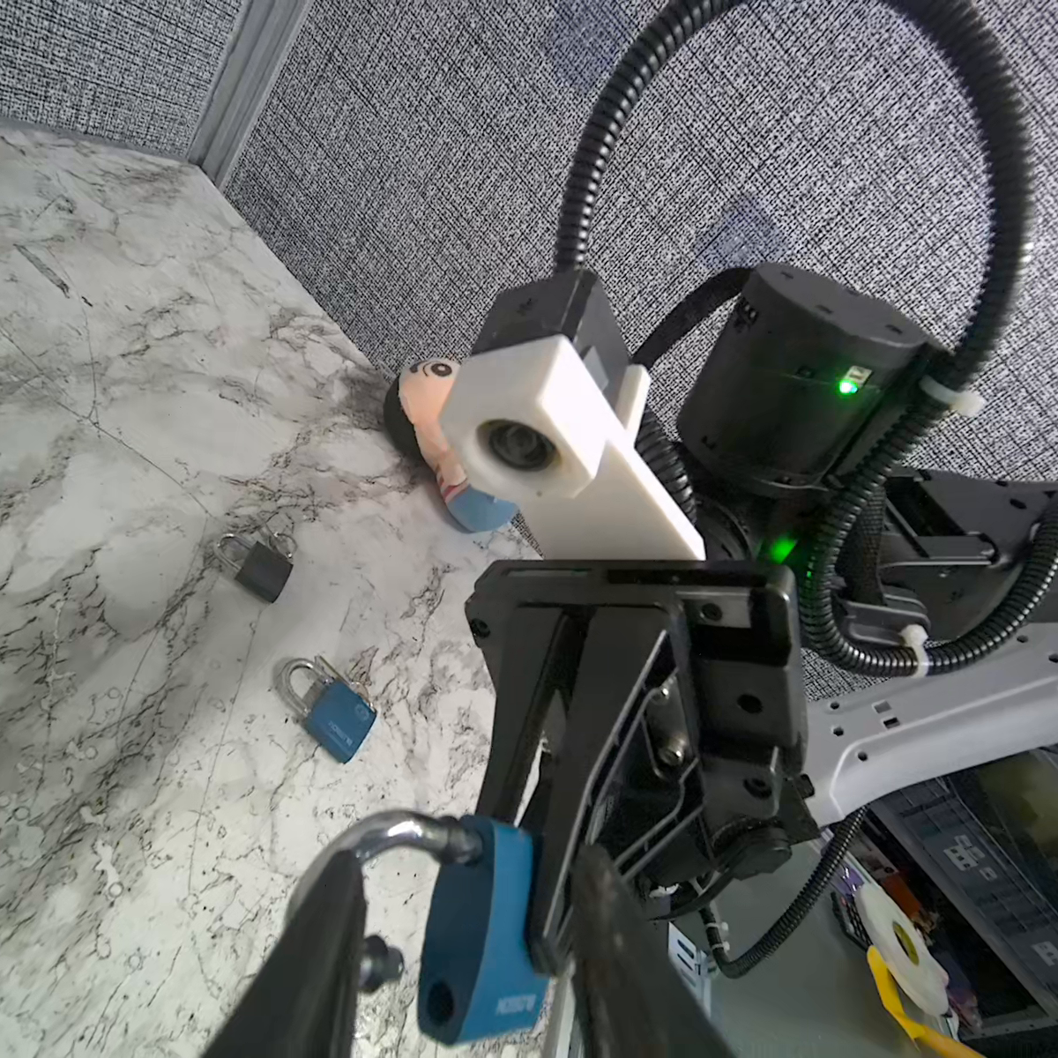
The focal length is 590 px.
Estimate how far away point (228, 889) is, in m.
0.27
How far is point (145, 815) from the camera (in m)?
0.27
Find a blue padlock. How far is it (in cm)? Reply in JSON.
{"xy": [337, 718], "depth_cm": 34.9}
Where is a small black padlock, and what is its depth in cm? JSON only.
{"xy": [260, 567], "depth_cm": 38.0}
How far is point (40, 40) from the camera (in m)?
0.49
